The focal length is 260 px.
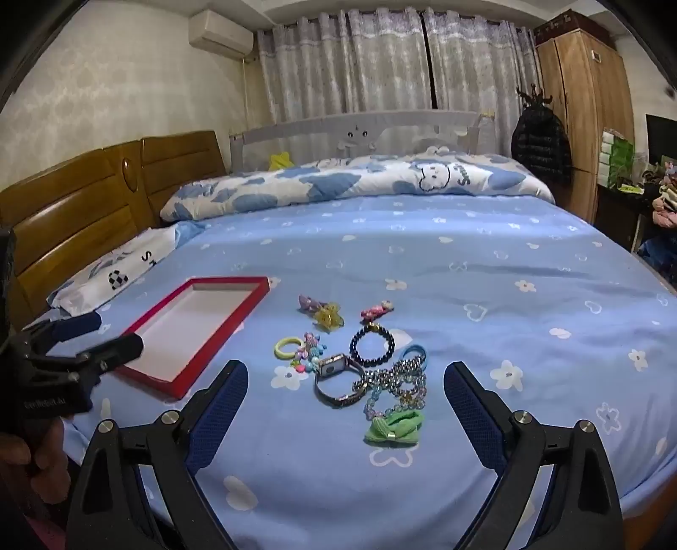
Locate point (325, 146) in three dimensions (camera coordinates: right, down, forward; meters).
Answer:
(-0.122, -0.972, 1.574)

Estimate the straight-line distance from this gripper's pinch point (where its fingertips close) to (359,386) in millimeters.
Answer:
149

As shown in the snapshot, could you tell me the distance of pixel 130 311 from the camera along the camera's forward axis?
1.526 ft

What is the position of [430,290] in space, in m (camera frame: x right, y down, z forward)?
(0.143, 0.001, 0.416)

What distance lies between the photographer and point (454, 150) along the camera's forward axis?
1389mm

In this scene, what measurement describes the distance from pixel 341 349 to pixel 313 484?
0.175 m

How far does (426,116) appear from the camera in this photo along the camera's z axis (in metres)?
1.340

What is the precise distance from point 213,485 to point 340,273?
412 mm

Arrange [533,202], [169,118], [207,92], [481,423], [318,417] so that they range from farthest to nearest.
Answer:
[207,92] → [169,118] → [533,202] → [318,417] → [481,423]

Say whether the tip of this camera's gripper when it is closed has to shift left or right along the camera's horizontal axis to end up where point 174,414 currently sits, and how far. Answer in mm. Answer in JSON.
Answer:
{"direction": "left", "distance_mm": 57}

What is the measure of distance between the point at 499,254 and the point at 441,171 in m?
0.687

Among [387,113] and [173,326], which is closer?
[173,326]

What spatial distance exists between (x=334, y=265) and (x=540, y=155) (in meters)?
2.187

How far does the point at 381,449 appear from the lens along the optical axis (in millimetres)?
191

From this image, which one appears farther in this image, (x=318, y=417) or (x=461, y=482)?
(x=318, y=417)

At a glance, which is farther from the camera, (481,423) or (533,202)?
(533,202)

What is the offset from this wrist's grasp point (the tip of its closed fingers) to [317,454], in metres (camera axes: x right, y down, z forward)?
(-0.023, 0.106, 0.065)

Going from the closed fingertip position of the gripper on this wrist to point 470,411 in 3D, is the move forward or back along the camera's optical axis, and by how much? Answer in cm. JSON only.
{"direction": "back", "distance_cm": 4.8}

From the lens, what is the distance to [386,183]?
3.428 feet

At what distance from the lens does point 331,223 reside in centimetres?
79.6

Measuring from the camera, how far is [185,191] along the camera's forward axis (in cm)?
116.9

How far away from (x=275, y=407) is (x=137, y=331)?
33.4 centimetres

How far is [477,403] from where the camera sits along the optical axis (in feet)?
0.249

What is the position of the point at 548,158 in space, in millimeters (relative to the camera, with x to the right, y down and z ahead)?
(1674, -1081, 1427)

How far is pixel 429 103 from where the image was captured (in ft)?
5.763

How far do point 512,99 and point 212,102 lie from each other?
2.624 metres

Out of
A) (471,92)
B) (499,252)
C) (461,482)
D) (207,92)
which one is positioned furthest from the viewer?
(471,92)
